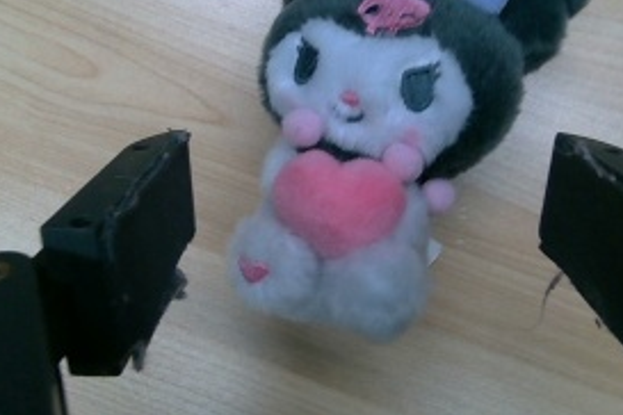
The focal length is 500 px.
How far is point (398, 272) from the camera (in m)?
0.111
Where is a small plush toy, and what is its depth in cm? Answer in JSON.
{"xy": [409, 39], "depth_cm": 12.0}
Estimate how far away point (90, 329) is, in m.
0.068
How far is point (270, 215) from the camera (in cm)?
12.0
